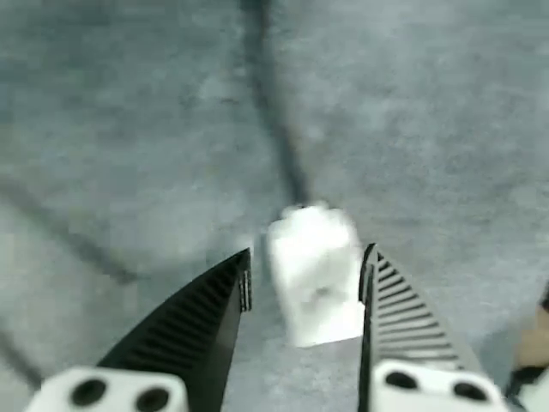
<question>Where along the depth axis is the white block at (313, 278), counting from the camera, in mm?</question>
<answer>Measured from the camera, the white block at (313, 278) is 137 mm away.</answer>
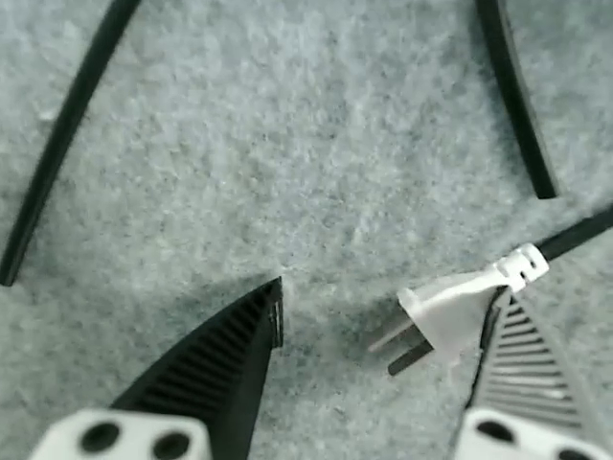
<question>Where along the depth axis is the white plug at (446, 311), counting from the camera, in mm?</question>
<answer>Measured from the camera, the white plug at (446, 311) is 112 mm away.</answer>
